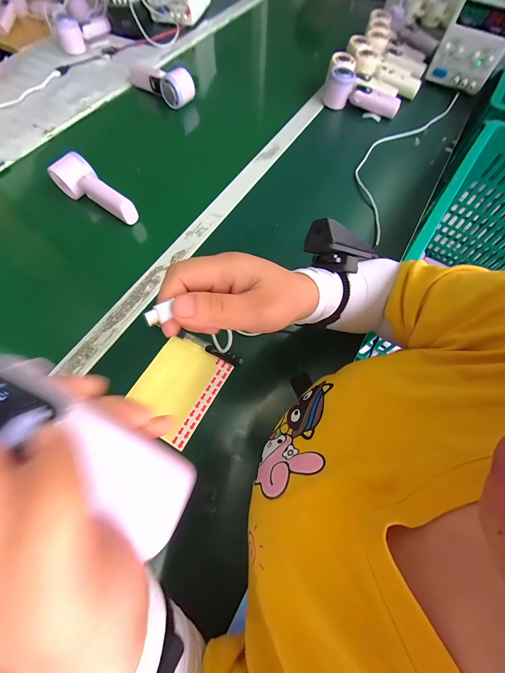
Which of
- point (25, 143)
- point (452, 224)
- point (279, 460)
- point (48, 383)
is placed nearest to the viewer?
point (48, 383)

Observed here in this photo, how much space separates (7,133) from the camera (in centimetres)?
54.4

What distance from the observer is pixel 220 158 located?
521 millimetres

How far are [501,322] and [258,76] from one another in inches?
60.77

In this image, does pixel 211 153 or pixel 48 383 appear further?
pixel 211 153

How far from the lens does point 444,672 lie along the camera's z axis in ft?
0.367

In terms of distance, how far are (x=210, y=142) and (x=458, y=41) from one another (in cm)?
55.9

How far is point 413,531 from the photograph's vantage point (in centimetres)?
15.3

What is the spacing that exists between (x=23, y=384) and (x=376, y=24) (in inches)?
42.84

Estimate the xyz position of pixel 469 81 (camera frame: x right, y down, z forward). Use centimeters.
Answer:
(47.9, -56.3, 56.5)

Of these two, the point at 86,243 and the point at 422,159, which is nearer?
the point at 422,159

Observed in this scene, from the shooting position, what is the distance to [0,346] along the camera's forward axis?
634 mm

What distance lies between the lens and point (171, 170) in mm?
594

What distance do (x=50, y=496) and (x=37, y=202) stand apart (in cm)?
103.5

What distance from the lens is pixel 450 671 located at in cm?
11.1

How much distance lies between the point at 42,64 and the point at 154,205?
1.525ft

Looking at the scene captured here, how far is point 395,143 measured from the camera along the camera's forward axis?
0.544 m

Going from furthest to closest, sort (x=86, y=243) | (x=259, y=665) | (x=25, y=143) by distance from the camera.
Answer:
(x=86, y=243), (x=25, y=143), (x=259, y=665)

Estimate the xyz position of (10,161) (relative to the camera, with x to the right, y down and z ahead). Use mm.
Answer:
(-477, -345, 505)

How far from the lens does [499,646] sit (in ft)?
0.383

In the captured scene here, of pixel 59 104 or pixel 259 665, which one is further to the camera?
pixel 59 104

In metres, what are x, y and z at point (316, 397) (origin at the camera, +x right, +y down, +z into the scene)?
(0.068, 0.064, 0.269)

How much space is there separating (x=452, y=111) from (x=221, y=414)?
2.715ft
